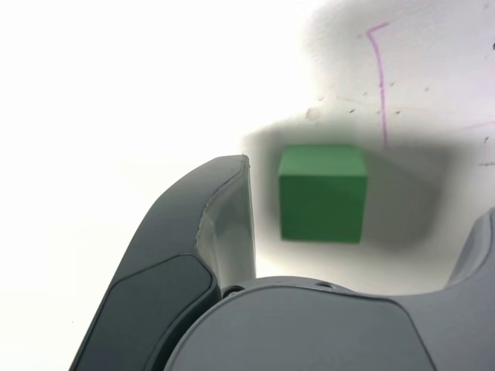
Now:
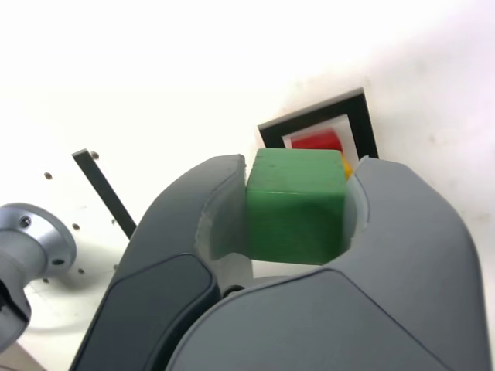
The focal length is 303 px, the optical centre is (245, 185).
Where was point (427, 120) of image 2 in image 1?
out of view
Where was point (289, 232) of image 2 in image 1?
moved
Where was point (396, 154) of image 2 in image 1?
out of view
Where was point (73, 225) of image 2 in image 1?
out of view
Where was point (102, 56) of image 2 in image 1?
hidden
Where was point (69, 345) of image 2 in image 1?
out of view
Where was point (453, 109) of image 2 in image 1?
out of view
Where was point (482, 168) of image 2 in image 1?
out of view
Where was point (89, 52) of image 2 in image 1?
hidden
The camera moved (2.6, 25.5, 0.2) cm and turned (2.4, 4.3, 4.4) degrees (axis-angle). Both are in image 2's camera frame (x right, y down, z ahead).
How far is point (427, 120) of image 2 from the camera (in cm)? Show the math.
Same point in image 1: out of view, so can't triangulate
Depth by eye ≈ 26.7 cm
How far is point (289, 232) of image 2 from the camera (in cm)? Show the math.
Same point in image 1: it moved, so can't triangulate
Depth by eye ≈ 11.6 cm
